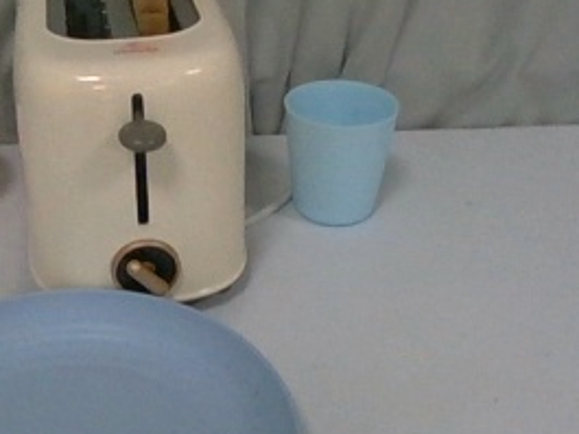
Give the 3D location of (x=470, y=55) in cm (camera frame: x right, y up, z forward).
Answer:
(14.1, 12.9, 72.0)

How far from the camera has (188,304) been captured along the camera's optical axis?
534mm

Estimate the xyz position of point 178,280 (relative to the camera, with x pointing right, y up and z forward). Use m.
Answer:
(-0.065, -0.037, 0.501)

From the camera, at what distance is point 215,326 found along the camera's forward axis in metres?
0.482

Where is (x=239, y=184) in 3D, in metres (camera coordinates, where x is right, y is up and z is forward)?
(-0.030, 0.019, 0.504)

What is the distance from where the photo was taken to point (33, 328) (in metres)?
0.484

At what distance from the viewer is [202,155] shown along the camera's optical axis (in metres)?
0.470

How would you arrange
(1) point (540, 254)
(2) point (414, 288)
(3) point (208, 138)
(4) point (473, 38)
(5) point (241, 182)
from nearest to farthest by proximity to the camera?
(3) point (208, 138)
(5) point (241, 182)
(2) point (414, 288)
(1) point (540, 254)
(4) point (473, 38)

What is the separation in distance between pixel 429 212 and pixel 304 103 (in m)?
0.119

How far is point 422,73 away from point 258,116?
0.135 m

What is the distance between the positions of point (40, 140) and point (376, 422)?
0.753ft

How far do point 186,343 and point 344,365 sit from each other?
8.9 centimetres

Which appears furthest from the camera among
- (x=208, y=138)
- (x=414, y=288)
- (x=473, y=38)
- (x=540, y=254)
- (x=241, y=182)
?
(x=473, y=38)

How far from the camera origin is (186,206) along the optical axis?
0.479 m

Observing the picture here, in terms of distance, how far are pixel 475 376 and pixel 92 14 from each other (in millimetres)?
305

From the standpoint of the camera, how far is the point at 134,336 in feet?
1.606

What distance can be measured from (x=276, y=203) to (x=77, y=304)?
19.8 centimetres

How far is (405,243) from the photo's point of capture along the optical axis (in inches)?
24.08

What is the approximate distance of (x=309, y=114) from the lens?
2.064 feet

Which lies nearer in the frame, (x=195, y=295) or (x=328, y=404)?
(x=328, y=404)

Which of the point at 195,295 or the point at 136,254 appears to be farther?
the point at 195,295

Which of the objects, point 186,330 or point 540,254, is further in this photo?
point 540,254

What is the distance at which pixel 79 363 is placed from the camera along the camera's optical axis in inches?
18.80
